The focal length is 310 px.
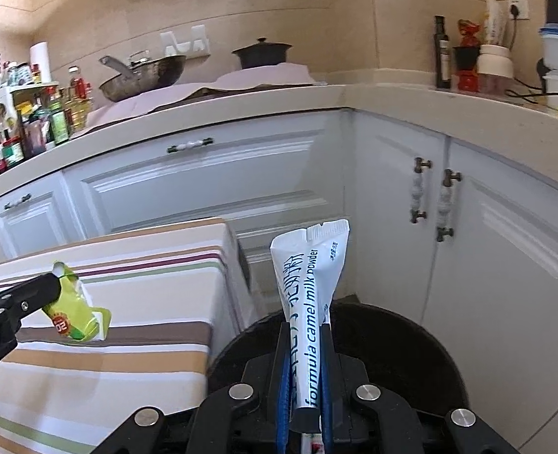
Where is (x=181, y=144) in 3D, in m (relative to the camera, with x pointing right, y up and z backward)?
(-0.244, 0.208, -0.720)

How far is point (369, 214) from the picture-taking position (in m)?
0.77

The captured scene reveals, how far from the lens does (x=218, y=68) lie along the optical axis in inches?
44.85

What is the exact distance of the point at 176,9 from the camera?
0.99m

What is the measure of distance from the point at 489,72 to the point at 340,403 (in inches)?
35.34

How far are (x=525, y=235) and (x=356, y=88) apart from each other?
50.2 centimetres

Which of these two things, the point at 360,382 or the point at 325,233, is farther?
the point at 325,233

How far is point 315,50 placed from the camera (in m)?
1.15

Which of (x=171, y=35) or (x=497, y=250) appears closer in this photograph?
(x=497, y=250)

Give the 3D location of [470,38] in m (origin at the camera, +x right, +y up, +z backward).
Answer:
(0.547, 0.587, -0.652)

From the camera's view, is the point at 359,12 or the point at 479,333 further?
the point at 359,12

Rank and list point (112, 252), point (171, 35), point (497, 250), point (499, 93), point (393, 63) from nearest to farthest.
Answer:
point (497, 250) → point (112, 252) → point (499, 93) → point (393, 63) → point (171, 35)

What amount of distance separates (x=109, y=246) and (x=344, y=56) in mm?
993

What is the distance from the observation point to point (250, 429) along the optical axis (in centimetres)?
6.3

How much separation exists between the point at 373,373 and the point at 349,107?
61.4 centimetres

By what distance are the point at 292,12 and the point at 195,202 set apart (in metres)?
0.93

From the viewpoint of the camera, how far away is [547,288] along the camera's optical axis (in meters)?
0.24

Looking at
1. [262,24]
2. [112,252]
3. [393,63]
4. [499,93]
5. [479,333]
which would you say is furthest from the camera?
[262,24]

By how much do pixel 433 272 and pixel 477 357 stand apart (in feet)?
0.58

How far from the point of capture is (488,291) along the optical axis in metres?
0.35

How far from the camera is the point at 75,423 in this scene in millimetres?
171

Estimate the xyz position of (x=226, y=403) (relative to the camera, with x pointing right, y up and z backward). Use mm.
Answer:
(-15, -45, -69)

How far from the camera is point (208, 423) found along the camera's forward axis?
0.198 feet
